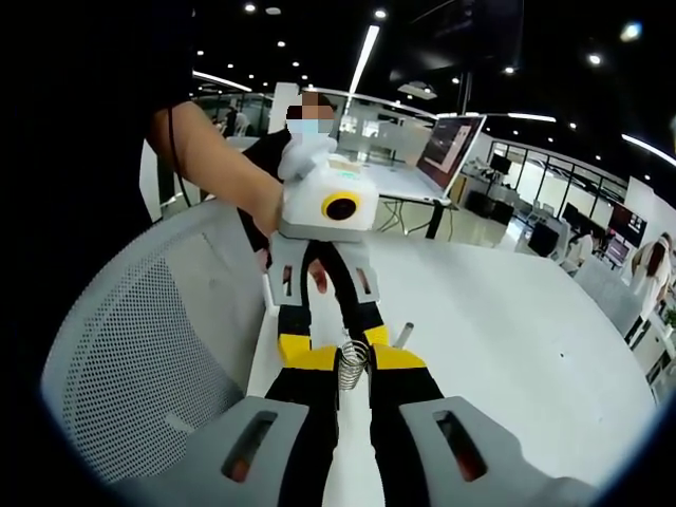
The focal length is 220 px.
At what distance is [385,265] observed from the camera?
49.1cm

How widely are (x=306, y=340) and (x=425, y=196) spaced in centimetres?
46.5

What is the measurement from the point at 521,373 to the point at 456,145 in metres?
0.551

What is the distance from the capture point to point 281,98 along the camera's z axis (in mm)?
4405

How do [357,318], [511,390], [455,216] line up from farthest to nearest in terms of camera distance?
[455,216] → [511,390] → [357,318]

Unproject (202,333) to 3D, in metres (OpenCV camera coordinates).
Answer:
(-0.161, 0.092, 0.198)

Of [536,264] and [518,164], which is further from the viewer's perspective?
[518,164]

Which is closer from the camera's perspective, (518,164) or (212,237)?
(212,237)

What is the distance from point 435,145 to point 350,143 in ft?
15.877

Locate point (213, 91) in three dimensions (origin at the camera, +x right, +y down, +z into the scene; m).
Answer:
(-3.527, -4.190, 3.979)

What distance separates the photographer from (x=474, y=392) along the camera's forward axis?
23.1 cm

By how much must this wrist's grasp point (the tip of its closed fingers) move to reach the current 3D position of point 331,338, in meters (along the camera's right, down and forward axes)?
(-0.027, 0.062, 0.170)

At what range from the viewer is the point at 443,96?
4224 mm

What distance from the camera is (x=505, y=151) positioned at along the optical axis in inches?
179.65

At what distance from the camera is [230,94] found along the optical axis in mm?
4211

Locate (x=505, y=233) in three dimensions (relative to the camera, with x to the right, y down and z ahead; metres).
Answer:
(3.258, -0.337, 3.792)

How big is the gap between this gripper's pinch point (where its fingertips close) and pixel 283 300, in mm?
64

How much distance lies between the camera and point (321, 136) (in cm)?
16.1

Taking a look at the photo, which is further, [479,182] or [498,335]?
[479,182]

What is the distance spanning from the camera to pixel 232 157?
223 mm

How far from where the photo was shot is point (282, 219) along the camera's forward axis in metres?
0.170

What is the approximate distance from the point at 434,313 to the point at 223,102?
6507 mm

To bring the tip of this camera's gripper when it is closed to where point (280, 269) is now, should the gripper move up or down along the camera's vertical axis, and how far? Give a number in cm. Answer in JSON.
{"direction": "up", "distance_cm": 4.7}

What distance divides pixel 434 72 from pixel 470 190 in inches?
114.02

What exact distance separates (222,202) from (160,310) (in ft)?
0.554

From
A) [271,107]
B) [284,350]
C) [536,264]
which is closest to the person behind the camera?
[284,350]

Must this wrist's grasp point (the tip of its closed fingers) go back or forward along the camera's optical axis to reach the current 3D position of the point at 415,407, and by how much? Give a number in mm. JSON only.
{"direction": "back", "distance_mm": 71}
